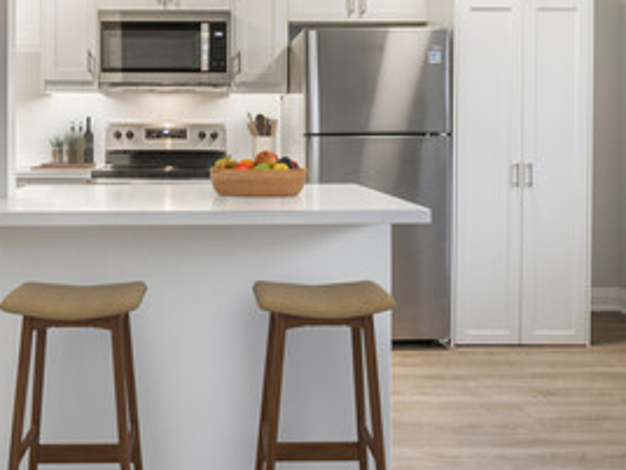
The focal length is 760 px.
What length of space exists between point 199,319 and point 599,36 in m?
3.83

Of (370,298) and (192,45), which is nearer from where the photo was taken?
(370,298)

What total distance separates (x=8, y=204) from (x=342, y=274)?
1.10 m

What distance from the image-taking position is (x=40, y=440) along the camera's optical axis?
2432mm

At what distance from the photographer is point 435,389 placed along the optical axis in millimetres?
3763

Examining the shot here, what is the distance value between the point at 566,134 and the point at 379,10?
1304 mm

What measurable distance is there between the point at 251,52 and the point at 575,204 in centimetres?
208

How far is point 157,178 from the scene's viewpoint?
463 cm

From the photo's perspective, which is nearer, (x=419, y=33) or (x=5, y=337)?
(x=5, y=337)

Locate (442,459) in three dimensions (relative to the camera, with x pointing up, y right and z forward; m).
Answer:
(-0.79, 0.45, 2.97)

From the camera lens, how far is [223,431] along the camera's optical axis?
8.32 feet

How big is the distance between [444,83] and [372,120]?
1.51 feet

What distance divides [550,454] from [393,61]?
2149mm

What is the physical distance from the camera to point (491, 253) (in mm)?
4511

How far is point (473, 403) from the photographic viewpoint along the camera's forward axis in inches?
141

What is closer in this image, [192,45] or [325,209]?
[325,209]

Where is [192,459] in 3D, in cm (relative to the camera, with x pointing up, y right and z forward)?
(-72, -40, 253)

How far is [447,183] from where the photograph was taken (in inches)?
173

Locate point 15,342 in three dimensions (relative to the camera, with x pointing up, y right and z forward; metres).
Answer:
(-0.35, -0.96, 2.39)

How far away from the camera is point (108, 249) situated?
2.41 metres

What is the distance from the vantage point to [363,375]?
244 cm
